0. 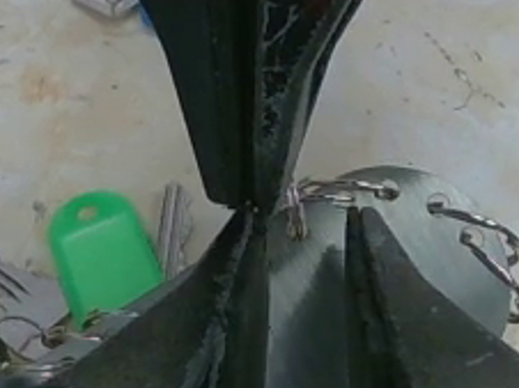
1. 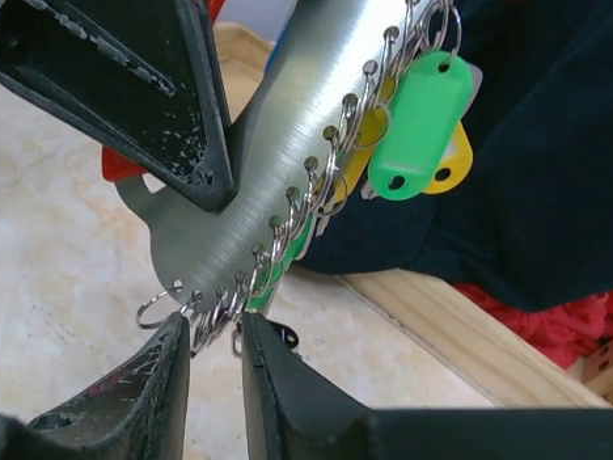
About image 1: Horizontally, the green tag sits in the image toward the right.
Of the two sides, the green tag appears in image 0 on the left.
